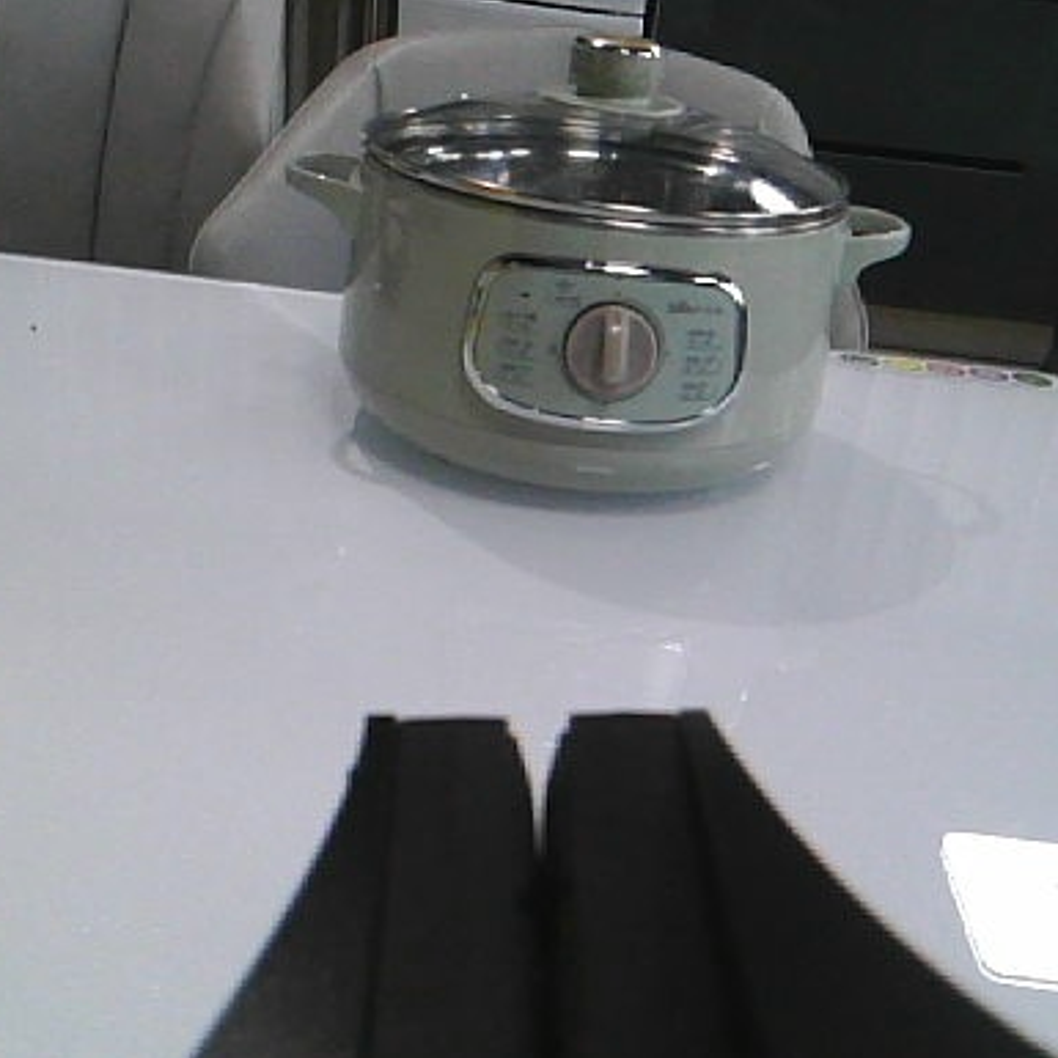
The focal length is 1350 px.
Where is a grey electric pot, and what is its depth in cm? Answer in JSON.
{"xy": [592, 289], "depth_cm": 56.4}
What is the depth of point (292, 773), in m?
0.427
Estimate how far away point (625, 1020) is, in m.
0.085
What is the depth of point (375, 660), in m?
0.490
